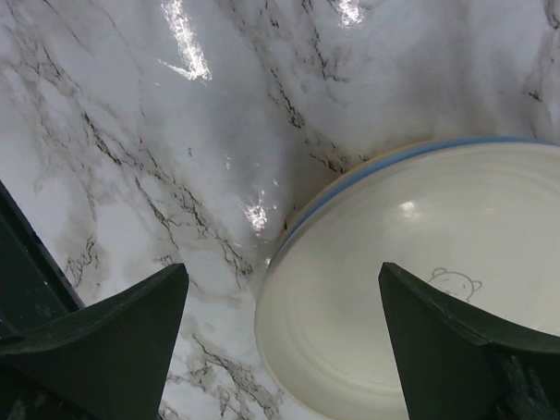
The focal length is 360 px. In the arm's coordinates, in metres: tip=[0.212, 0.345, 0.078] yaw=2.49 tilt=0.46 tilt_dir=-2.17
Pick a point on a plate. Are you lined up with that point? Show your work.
Plate: at (483, 219)
Spot straight below the gripper: (288, 214)
Gap right in the image ~ 0.101 m
Gap up in the image ~ 0.006 m
Image right, in the arm's axes = (cos(yaw), sin(yaw)) = (cos(2.49), sin(2.49)) = (-0.795, 0.606)
Image up, in the arm's axes = (-sin(yaw), cos(yaw)) = (-0.606, -0.795)
Move = gap right * image right + gap up * image up = 0.101 * (-0.795, 0.606) + 0.006 * (-0.606, -0.795) = (-0.084, 0.056) m
New position = tip + move = (0.212, 0.345) + (-0.084, 0.056) = (0.128, 0.401) m
Length of the move = sqrt((-0.084)**2 + 0.056**2) = 0.101 m
Lined up (within 0.02 m)? 0.101 >= 0.02, so no
